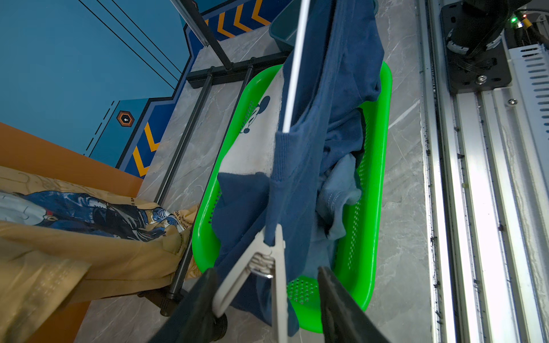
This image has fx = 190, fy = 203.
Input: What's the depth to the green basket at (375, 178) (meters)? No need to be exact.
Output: Close to 0.23 meters.
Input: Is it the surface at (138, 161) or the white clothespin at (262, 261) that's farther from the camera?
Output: The surface at (138, 161) is farther.
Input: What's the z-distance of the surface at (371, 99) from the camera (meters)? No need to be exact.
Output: Looks like 0.29 meters.
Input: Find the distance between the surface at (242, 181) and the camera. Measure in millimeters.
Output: Looks like 252 millimeters.
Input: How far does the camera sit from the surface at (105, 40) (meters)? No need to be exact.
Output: Estimated at 0.52 meters.
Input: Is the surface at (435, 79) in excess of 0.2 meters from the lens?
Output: Yes.
